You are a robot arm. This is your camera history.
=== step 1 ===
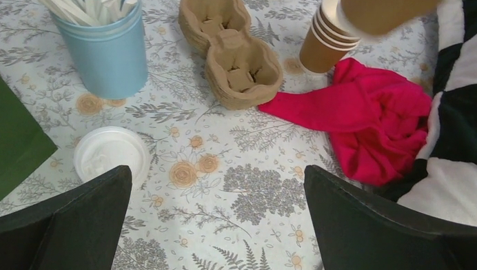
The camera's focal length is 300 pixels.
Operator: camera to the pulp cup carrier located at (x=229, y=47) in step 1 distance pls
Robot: Roughly 45.1 centimeters.
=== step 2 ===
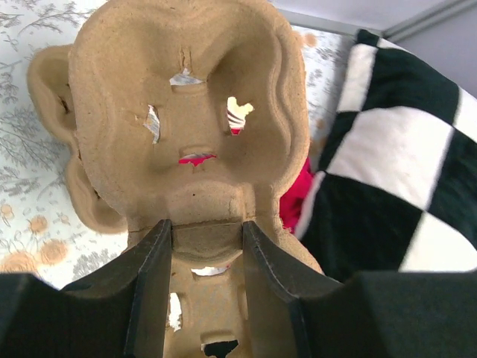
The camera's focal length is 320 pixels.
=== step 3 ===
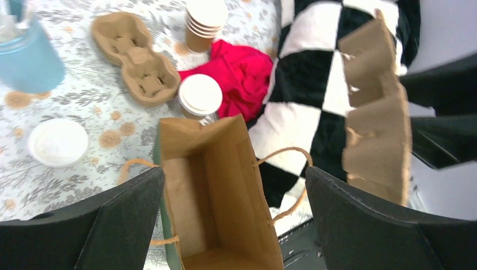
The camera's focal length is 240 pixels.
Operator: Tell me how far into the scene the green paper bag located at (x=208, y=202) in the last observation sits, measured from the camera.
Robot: Roughly 52.8 centimeters.
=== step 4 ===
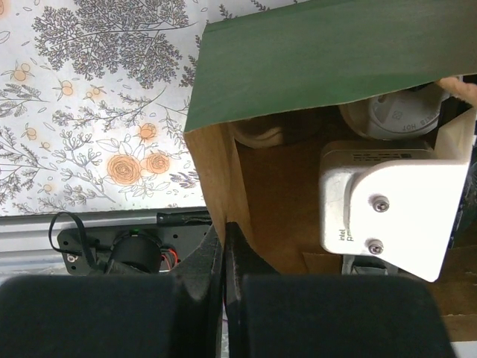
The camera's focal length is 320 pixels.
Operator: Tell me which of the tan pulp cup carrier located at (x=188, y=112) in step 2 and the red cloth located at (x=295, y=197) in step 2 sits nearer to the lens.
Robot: The tan pulp cup carrier.
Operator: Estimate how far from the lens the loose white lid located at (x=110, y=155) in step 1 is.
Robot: Roughly 39.0 centimeters.
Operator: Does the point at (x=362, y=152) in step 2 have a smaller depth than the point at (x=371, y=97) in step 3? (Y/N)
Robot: N.
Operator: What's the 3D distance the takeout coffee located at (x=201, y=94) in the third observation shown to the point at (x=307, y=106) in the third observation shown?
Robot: Roughly 22.5 centimeters.
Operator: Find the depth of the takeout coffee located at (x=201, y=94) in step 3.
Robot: Roughly 50.0 centimeters.
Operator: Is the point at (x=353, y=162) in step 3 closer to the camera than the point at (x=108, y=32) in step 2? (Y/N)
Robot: N.
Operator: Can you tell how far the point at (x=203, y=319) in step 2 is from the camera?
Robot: Roughly 17.7 centimeters.
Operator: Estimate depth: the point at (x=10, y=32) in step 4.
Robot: Roughly 31.0 centimeters.
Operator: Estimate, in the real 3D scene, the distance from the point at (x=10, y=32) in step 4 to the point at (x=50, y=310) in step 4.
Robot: Roughly 38.1 centimeters.
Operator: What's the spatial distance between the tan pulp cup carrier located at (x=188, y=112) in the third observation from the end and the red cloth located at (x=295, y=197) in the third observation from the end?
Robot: Roughly 37.6 centimeters.
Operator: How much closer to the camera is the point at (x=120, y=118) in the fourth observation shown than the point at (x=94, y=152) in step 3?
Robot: 13.7 centimeters.
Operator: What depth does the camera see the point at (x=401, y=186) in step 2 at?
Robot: Roughly 47.1 centimeters.
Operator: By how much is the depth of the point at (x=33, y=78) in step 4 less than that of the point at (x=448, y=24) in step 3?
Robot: 27.4 centimeters.
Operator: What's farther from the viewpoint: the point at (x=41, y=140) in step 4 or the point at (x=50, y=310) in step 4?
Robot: The point at (x=41, y=140) in step 4.
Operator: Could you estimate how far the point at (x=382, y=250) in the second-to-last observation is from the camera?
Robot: Roughly 7.0 centimeters.
